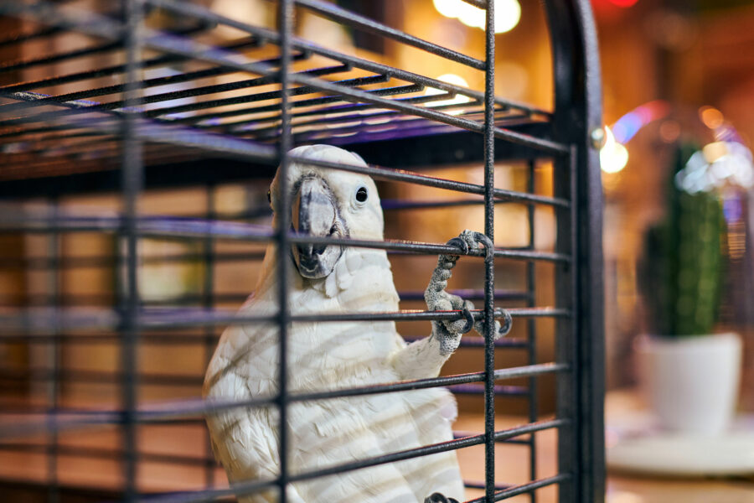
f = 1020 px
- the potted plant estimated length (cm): 31
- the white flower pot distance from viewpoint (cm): 109
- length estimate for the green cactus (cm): 21
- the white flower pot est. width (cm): 12
